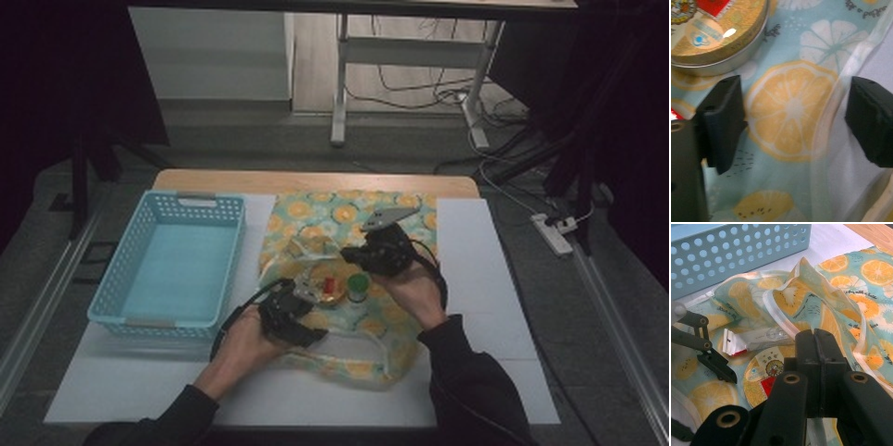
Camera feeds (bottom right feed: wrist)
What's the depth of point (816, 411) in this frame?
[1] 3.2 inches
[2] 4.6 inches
1
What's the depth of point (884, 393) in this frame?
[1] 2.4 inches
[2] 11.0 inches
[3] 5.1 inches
1
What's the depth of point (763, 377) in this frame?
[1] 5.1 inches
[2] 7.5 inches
2
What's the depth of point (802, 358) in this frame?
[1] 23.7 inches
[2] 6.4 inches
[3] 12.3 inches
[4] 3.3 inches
4
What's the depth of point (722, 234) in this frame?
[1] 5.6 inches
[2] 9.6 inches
2
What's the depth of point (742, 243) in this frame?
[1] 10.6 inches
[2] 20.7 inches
1
